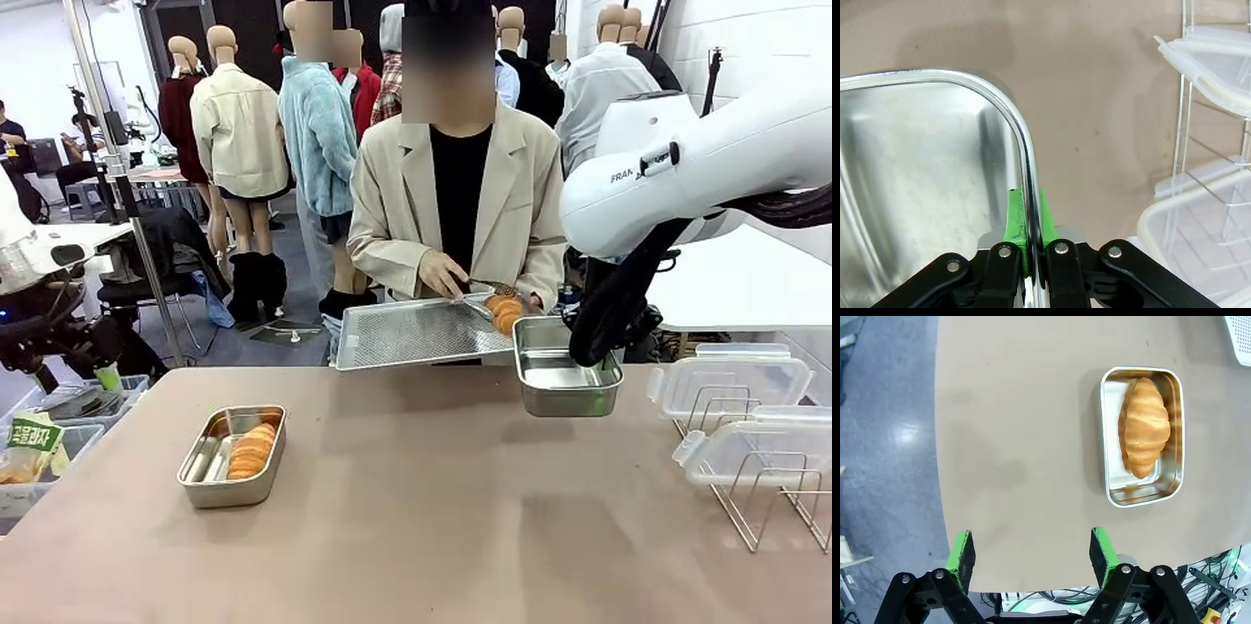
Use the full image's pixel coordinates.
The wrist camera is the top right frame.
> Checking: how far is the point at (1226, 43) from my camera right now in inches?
11.0in.
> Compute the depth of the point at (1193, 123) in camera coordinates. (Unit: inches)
12.5in.
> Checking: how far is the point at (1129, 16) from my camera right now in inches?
10.9in.
